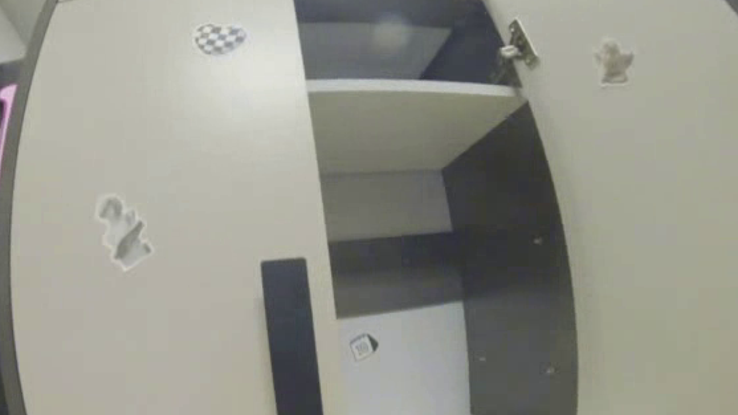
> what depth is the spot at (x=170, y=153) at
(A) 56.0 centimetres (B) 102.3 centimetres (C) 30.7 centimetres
(C) 30.7 centimetres
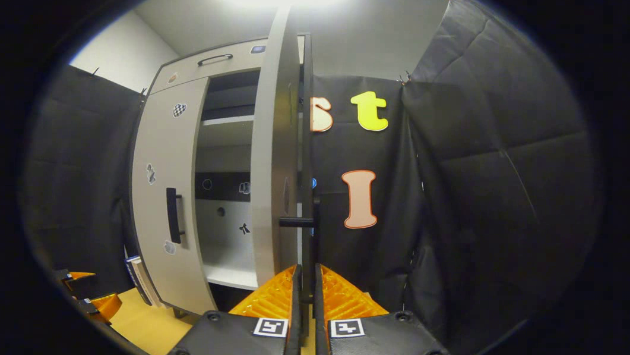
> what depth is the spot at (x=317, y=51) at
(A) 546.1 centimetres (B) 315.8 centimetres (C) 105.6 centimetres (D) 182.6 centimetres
(C) 105.6 centimetres
